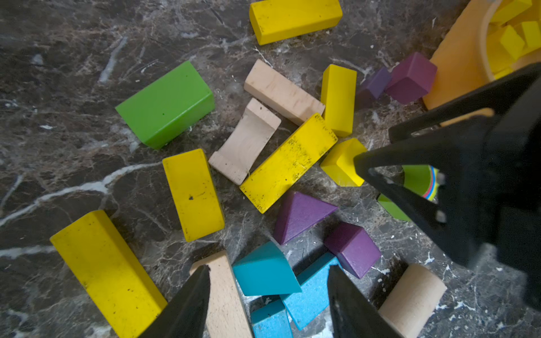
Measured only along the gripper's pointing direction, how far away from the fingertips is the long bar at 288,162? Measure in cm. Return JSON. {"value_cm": 8.2}
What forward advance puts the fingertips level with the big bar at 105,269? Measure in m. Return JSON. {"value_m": 0.026}
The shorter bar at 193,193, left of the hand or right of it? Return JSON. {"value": "left"}
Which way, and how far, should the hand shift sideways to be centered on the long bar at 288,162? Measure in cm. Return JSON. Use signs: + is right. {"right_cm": 1.7}
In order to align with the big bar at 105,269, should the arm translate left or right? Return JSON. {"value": "left"}
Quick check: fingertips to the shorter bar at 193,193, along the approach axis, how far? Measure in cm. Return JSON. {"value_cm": 5.1}
